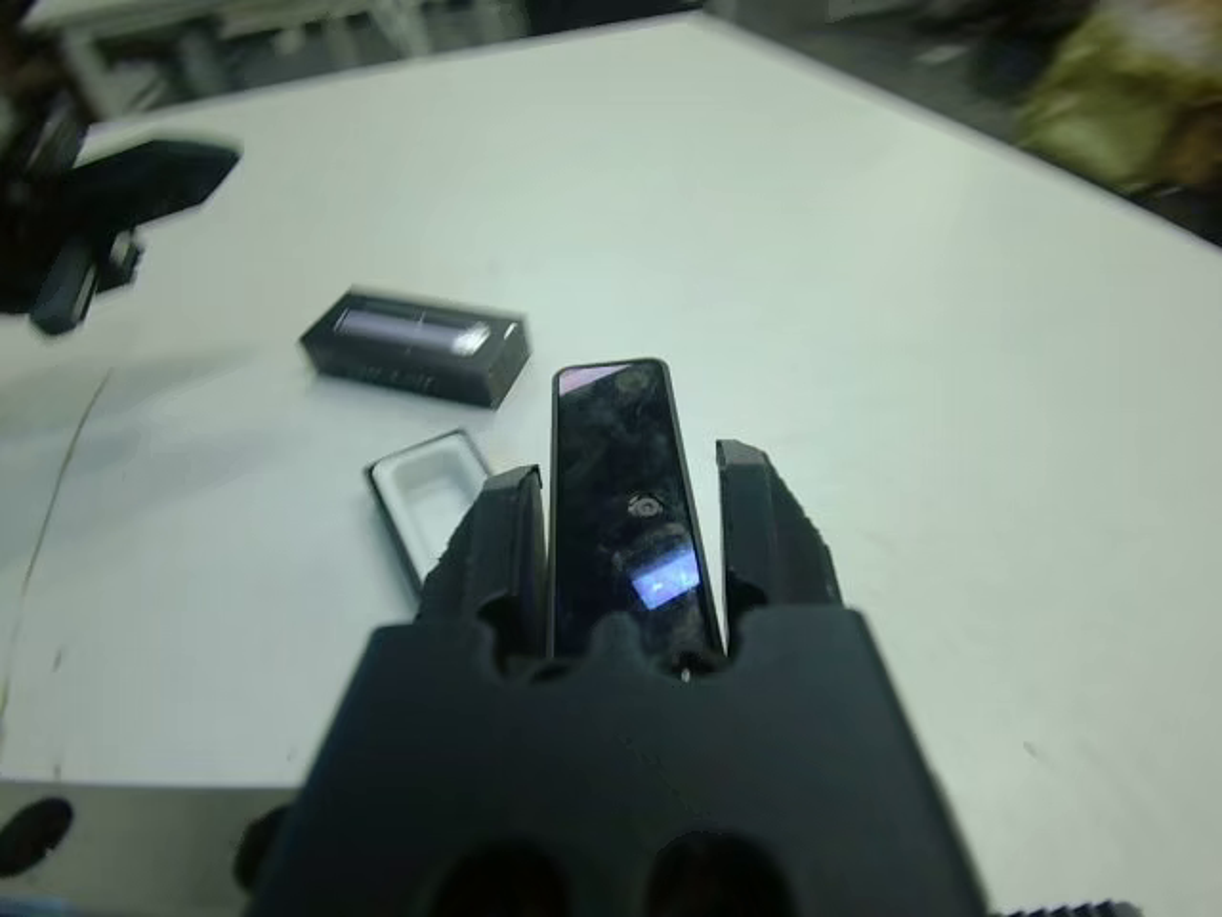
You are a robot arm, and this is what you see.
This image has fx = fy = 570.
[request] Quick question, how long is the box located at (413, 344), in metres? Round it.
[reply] Roughly 0.11 metres at its longest.
